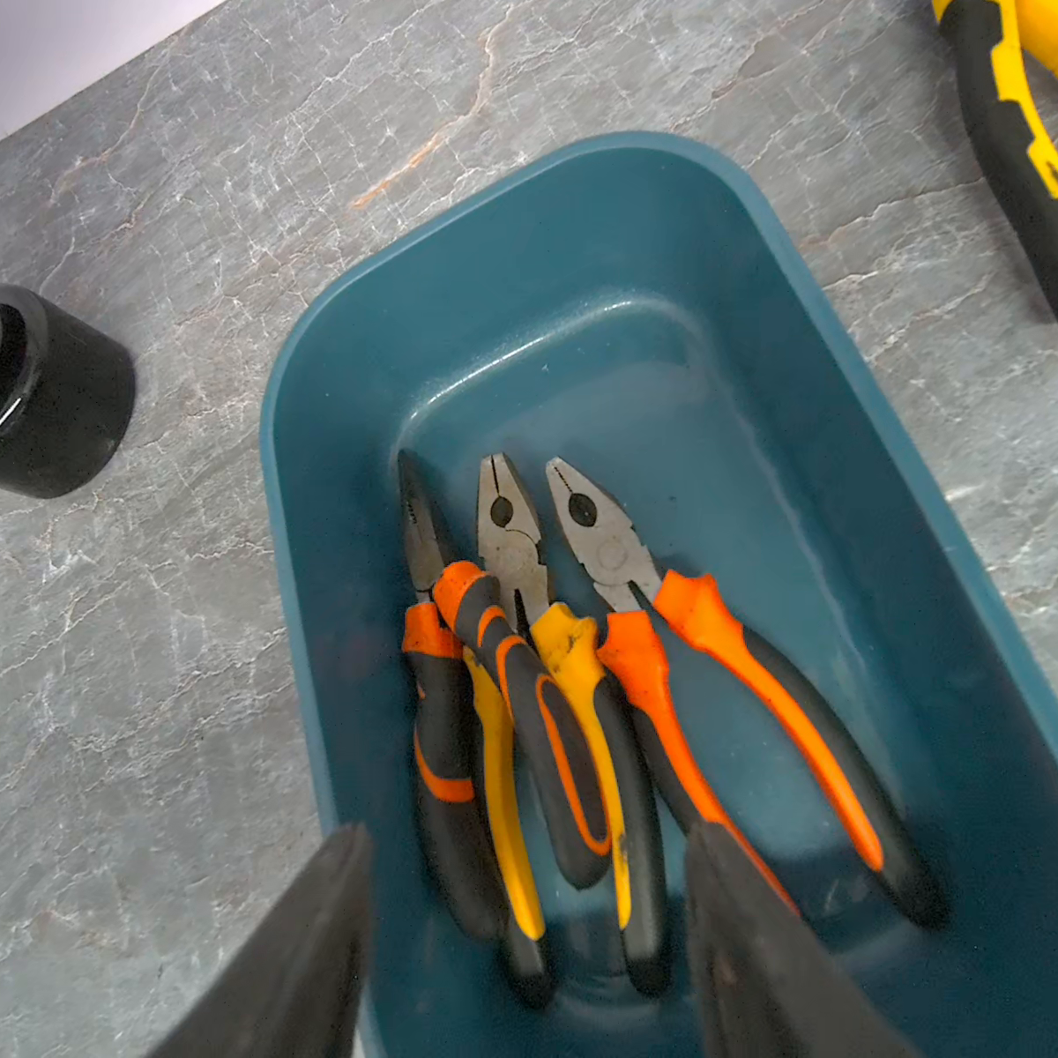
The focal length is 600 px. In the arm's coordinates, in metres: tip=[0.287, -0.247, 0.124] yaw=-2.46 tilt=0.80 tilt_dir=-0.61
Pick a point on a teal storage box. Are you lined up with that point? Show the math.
Teal storage box: at (668, 394)
Going straight down, the gripper lands at: (591, 796)
Offset right in the picture ~ 0.029 m
Offset up in the picture ~ 0.128 m
Picture right, in the arm's axes = (cos(yaw), sin(yaw)) = (cos(-2.46), sin(-2.46)) = (-0.777, -0.630)
Picture up, in the arm's axes = (-sin(yaw), cos(yaw)) = (0.630, -0.777)
Move = offset right * picture right + offset up * picture up = 0.029 * (-0.777, -0.630) + 0.128 * (0.630, -0.777) = (0.058, -0.118) m
New position = tip + move = (0.287, -0.247) + (0.058, -0.118) = (0.345, -0.365) m
Distance to move = sqrt(0.058**2 + (-0.118)**2) = 0.131 m
Lined up (within 0.02 m)? 0.131 >= 0.02, so no
